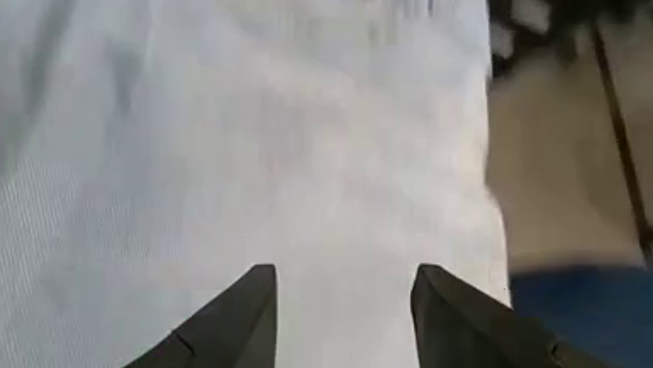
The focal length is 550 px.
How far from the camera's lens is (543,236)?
171.1cm

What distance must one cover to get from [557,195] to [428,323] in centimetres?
187.3

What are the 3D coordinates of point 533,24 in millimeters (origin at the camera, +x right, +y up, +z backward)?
(198, 154, -550)

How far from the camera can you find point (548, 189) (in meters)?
1.81

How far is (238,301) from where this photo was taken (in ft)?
0.28

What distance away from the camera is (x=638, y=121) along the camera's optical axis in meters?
2.25

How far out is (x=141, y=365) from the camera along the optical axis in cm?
6.4

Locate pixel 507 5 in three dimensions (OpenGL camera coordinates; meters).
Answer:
(0.168, 0.166, -0.532)

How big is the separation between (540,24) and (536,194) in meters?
1.30

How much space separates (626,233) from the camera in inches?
77.85

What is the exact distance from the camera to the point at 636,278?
559mm

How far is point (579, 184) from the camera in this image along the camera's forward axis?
1.92 metres

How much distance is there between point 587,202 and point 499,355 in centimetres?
202.8

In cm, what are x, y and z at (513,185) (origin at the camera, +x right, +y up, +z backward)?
(55.9, -0.6, -171.3)

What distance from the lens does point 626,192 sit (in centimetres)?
206.8
